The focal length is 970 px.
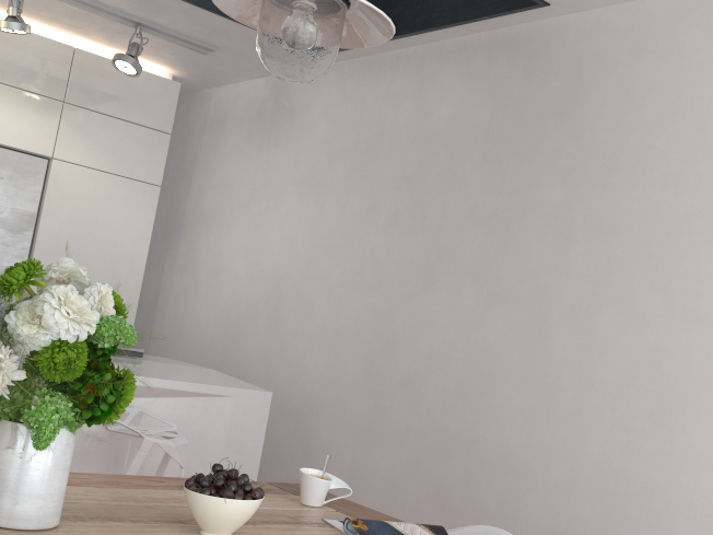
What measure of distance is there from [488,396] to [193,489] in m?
2.07

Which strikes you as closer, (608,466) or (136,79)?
(608,466)

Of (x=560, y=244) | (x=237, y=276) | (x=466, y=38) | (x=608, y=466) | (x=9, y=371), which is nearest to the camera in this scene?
(x=9, y=371)

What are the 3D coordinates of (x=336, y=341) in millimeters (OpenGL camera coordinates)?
(-92, -344, -4494)

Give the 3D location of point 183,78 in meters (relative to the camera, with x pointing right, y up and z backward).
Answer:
(-1.03, 1.13, -5.88)

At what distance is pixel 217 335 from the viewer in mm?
5372

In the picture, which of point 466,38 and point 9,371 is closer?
point 9,371

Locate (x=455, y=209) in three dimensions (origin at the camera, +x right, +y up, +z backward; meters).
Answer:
(0.41, 0.24, -4.01)

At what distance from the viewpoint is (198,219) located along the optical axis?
580cm

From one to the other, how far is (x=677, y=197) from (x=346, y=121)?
6.64 feet

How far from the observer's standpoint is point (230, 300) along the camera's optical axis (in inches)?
210

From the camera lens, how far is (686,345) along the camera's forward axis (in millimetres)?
3012

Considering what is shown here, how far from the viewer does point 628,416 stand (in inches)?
123

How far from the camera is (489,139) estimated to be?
392 cm

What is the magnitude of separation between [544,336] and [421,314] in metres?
0.70

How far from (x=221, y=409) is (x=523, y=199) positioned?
1.42 metres

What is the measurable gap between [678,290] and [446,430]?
1.15 metres

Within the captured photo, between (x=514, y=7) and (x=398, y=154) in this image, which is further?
(x=398, y=154)

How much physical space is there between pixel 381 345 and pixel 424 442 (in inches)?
20.7

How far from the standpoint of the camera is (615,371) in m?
3.21

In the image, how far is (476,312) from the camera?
3795mm

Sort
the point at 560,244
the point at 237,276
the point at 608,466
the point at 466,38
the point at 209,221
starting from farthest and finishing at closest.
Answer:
1. the point at 209,221
2. the point at 237,276
3. the point at 466,38
4. the point at 560,244
5. the point at 608,466

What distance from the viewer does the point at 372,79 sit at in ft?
15.3
